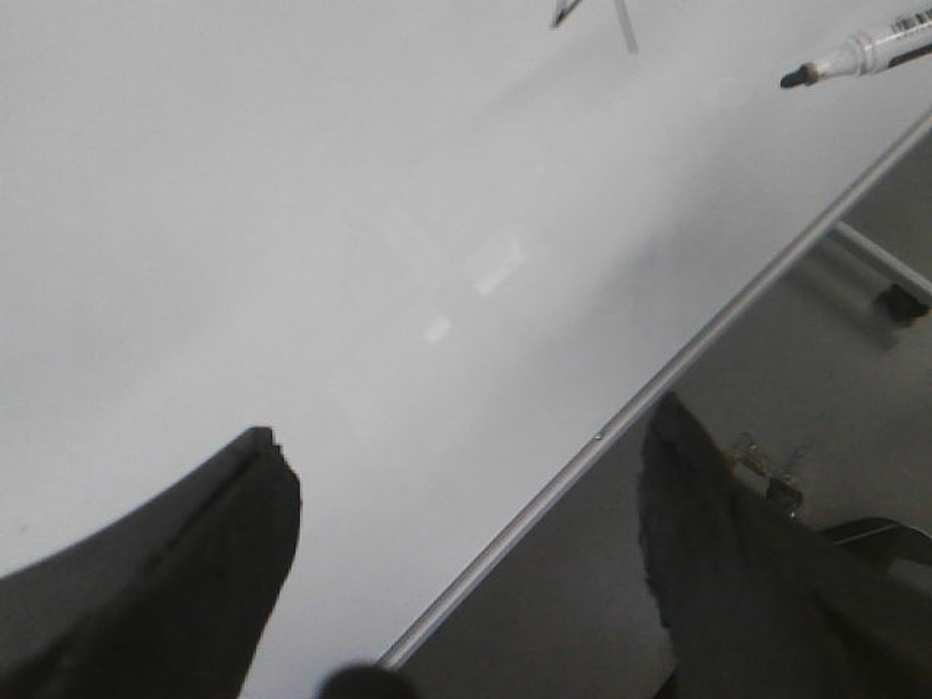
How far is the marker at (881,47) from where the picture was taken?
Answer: approximately 8.9 in
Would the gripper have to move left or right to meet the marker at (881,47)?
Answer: right
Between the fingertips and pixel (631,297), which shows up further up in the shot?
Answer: pixel (631,297)
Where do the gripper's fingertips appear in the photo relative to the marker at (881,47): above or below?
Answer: below
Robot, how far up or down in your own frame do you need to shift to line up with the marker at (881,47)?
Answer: up 2.8 in
